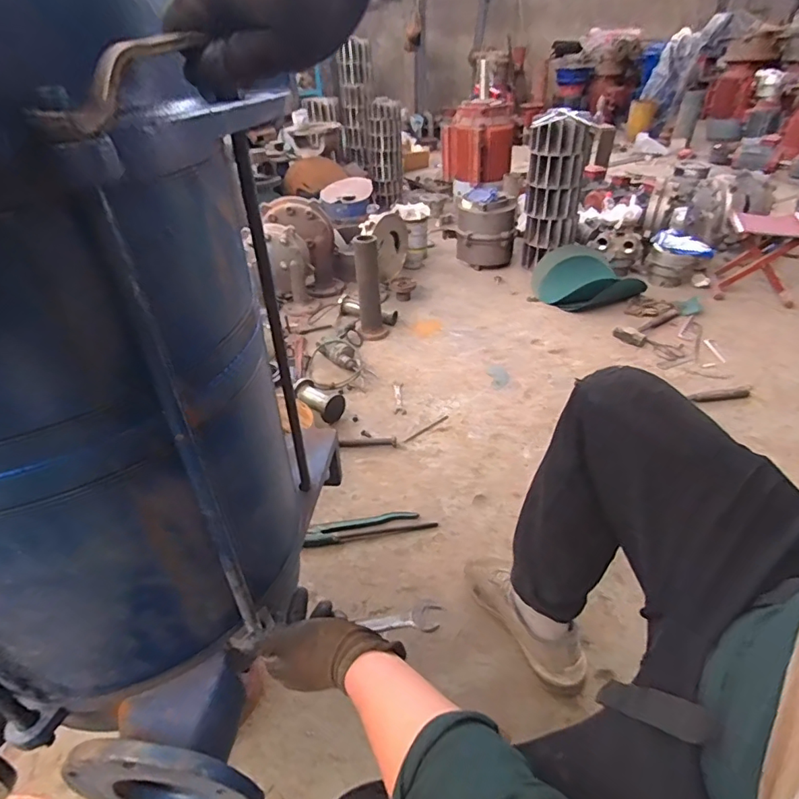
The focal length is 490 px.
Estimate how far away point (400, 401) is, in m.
1.549
